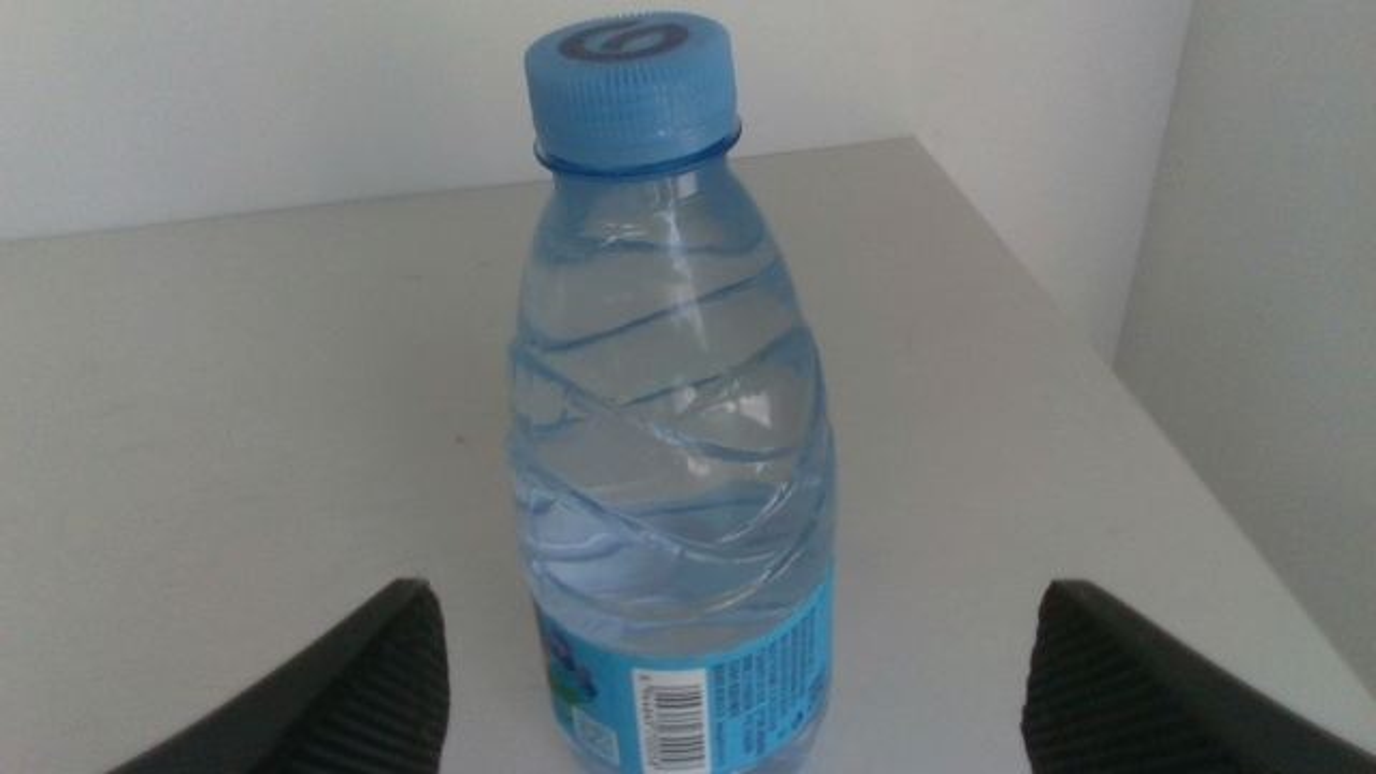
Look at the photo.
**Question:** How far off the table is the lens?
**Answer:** About 20.9cm.

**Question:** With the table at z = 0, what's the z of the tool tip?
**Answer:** About 11.5cm.

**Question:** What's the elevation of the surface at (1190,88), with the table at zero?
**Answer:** About 2.3cm.

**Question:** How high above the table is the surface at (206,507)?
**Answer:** About 0.0cm.

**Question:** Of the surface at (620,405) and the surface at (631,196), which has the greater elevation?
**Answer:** The surface at (631,196).

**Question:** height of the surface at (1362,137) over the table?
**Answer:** About 4.4cm.

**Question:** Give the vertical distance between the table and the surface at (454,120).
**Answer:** About 3.7cm.

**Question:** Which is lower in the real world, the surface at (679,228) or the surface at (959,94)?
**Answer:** The surface at (959,94).

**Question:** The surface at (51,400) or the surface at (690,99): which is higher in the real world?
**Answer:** The surface at (690,99).

